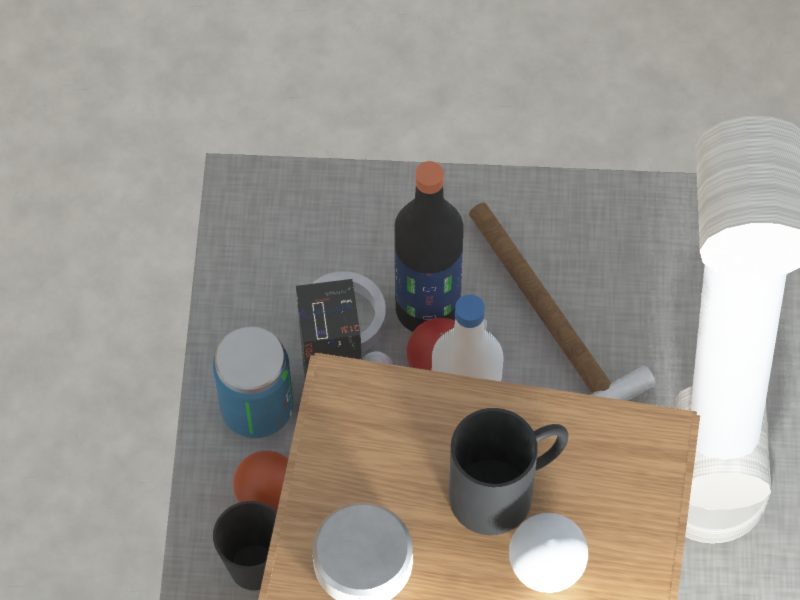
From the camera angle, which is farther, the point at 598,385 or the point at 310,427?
the point at 598,385

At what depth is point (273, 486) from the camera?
8.341ft

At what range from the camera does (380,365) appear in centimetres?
209.7

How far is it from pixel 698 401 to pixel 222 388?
531 millimetres

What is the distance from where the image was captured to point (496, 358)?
2.46 metres

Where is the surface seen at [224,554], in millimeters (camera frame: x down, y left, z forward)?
(275, 190, 2527)

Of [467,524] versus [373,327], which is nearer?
[467,524]

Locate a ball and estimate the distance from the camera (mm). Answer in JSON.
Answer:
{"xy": [548, 552], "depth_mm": 1944}

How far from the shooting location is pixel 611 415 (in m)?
2.07

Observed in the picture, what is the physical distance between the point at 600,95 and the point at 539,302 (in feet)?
4.11

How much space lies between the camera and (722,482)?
2.46 metres

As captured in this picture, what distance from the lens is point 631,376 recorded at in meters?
2.65

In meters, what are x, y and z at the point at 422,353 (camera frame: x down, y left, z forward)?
(0.060, -0.025, 2.621)

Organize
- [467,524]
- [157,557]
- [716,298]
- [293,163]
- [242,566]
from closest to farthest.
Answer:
1. [467,524]
2. [716,298]
3. [242,566]
4. [293,163]
5. [157,557]

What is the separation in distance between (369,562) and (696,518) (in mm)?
684

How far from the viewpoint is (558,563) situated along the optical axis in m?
1.94

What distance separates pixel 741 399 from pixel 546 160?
1.55m

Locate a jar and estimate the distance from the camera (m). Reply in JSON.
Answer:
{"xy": [253, 382], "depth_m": 2.535}

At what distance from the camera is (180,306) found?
3707 millimetres
